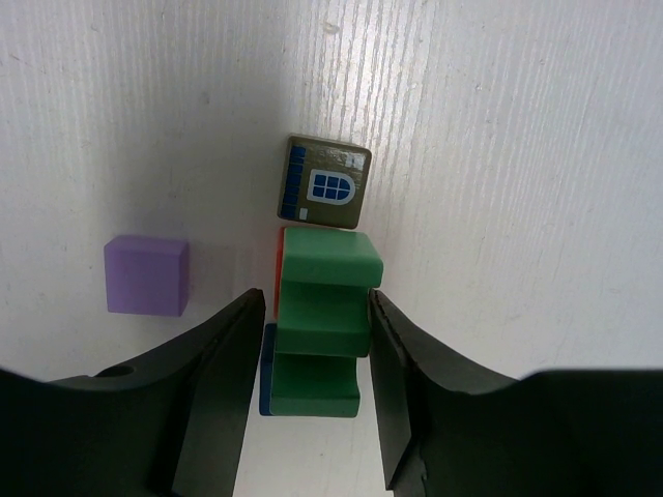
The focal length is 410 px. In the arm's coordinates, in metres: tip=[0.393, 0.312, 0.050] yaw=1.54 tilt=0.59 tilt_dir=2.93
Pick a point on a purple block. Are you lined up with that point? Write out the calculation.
Purple block: pixel (146, 268)
Going straight down, the gripper lands at: (314, 299)
Error right in the image ≈ -0.065 m
Error up in the image ≈ 0.006 m
Image right, in the arm's axes = (cos(yaw), sin(yaw)) = (cos(1.54), sin(1.54)) = (0.031, 1.000)
Image up, in the arm's axes = (-sin(yaw), cos(yaw)) = (-1.000, 0.031)
Move = error right × image right + error up × image up = -0.065 × (0.031, 1.000) + 0.006 × (-1.000, 0.031) = (-0.008, -0.065) m
Goal = tip + move = (0.393, 0.312) + (-0.008, -0.065) = (0.385, 0.247) m
Length of the move = √((-0.008)² + (-0.065)²) = 0.065 m
Lined up (within 0.02 m)? 0.065 ≥ 0.02, so no
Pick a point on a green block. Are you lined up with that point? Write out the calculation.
Green block: pixel (312, 385)
Going straight down, the gripper lands at: (314, 299)
Error right in the image ≈ -0.002 m
Error up in the image ≈ -0.022 m
Image right, in the arm's axes = (cos(yaw), sin(yaw)) = (cos(1.54), sin(1.54)) = (0.031, 1.000)
Image up, in the arm's axes = (-sin(yaw), cos(yaw)) = (-1.000, 0.031)
Move = error right × image right + error up × image up = -0.002 × (0.031, 1.000) + (-0.022) × (-1.000, 0.031) = (0.022, -0.003) m
Goal = tip + move = (0.393, 0.312) + (0.022, -0.003) = (0.415, 0.309) m
Length of the move = √(0.022² + (-0.003)²) = 0.022 m
Lined up (within 0.02 m)? 0.022 ≥ 0.02, so no
